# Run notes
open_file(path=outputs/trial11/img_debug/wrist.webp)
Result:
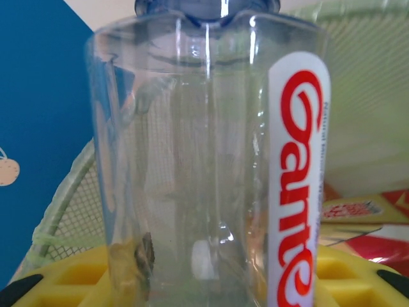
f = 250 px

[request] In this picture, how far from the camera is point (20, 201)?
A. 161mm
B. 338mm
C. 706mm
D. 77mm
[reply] B
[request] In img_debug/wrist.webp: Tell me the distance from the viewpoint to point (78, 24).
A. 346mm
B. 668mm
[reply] A
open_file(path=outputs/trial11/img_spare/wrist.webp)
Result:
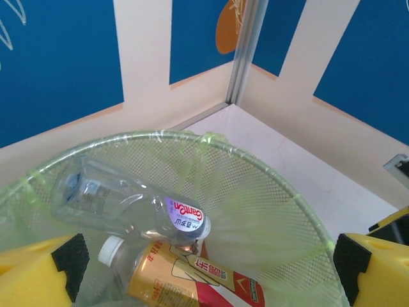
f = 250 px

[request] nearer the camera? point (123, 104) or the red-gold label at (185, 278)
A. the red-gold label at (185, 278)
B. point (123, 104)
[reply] A
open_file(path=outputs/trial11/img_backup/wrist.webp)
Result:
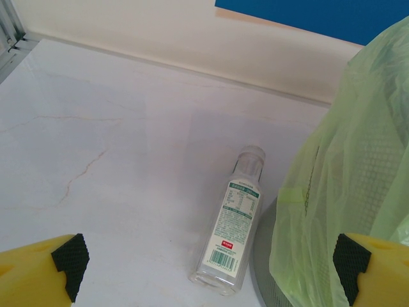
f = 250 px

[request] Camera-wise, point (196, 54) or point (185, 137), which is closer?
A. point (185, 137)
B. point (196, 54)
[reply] A
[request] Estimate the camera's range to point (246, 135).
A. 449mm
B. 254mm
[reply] A
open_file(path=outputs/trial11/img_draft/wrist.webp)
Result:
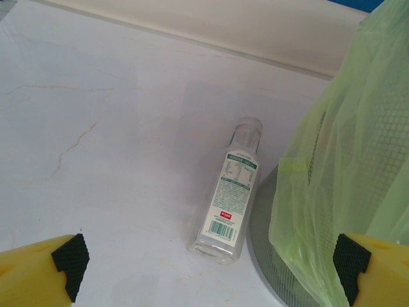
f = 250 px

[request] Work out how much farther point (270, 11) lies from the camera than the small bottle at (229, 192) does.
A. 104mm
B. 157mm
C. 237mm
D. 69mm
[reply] B
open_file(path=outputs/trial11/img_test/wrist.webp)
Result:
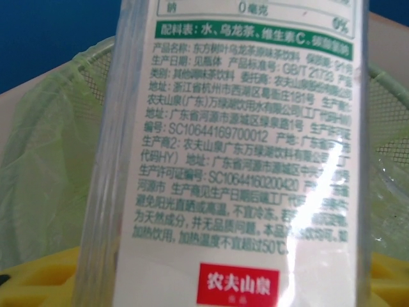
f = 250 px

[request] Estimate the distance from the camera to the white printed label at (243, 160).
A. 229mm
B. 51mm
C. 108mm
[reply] B
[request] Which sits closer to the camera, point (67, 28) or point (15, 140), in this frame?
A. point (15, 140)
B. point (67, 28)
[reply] A
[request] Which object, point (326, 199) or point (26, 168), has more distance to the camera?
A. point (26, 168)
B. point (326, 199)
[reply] A
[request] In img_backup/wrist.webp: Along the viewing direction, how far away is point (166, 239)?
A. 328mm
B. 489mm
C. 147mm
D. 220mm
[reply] A
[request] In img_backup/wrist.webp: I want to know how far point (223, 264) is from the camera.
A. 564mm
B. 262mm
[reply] B
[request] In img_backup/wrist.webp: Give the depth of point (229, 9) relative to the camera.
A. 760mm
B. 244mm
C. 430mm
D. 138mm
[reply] C
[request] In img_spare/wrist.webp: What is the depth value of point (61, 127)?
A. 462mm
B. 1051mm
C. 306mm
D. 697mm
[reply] A
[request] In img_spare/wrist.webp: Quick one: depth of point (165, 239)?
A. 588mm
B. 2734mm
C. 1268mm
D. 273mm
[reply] D
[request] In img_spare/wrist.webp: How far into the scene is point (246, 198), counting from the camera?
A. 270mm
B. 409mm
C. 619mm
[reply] A
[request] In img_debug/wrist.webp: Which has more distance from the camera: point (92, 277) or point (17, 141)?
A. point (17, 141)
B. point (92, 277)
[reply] A
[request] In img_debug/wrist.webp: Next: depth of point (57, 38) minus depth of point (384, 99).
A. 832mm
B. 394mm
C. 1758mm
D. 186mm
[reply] D
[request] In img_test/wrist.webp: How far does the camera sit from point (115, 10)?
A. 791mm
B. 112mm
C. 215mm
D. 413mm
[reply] D
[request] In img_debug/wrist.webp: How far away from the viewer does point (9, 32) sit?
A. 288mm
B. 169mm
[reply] A
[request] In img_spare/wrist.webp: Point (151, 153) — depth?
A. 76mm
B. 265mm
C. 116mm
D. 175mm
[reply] B
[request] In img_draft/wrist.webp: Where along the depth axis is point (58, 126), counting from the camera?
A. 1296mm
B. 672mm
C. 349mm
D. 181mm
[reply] C
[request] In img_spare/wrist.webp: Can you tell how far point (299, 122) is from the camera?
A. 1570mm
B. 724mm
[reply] B
